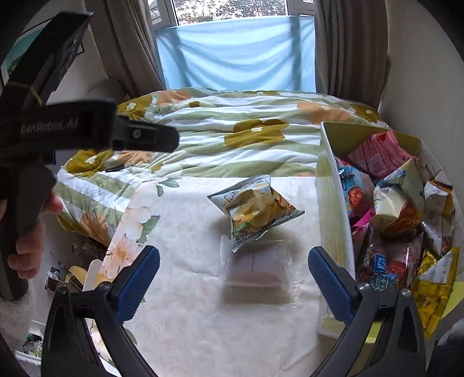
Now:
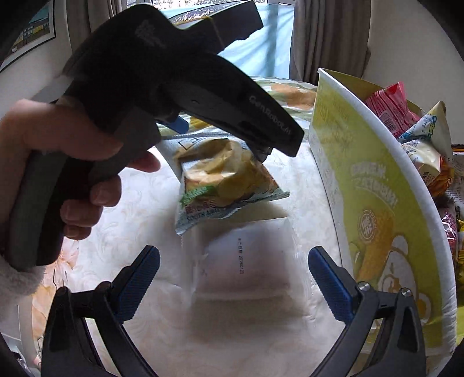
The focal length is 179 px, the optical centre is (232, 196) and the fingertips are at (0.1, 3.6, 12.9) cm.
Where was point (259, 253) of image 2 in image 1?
[263, 260]
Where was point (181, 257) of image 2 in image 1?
[219, 259]
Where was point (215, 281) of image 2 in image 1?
[237, 274]
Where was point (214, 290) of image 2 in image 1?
[236, 280]
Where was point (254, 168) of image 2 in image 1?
[271, 204]
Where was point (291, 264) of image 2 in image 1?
[282, 267]
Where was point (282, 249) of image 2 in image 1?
[277, 258]
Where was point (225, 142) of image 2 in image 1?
[251, 192]
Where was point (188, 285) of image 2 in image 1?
[222, 276]
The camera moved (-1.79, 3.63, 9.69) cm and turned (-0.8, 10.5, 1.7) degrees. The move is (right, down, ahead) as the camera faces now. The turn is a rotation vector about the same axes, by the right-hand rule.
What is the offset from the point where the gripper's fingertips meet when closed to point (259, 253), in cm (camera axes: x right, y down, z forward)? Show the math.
Same point in image 1: (263, 260)
Lens distortion: small
Without the rotation = (263, 260) rotated by (0.8, -10.5, -1.7) degrees = (232, 256)
Shift in x = 232 - 259 = -27 px
Pixels from centre = 232 - 232 = 0 px
Depth = (focal length * move right - pixels from centre * move ahead) / shift = (179 * (-1.79) - 0 * 9.69) / (-27) = (-320.41 - 0) / (-27) = -320.41 / (-27) = 11.9 cm
Right of the camera: about 1.9 cm
Down from the camera: about 4.0 cm
Offset = (right, down, depth) - fingertips = (1.9, 4.0, 11.9) - (0.1, 3.6, 12.9) = (1.8, 0.4, -1.0) cm
Would closing now pinch that exact spot? yes
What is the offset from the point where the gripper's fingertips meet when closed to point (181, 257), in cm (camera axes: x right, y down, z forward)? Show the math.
Same point in image 1: (219, 259)
Lens distortion: small
Without the rotation = (219, 259) rotated by (0.8, -10.5, -1.7) degrees = (187, 259)
Shift in x = 187 - 181 = 6 px, too small to triangulate
Depth by eye: about 15.3 cm
Right of the camera: about -4.7 cm
Down from the camera: about 5.6 cm
Offset = (right, down, depth) - fingertips = (-4.7, 5.6, 15.3) - (0.1, 3.6, 12.9) = (-4.8, 2.0, 2.4) cm
Would closing now pinch that exact spot? no
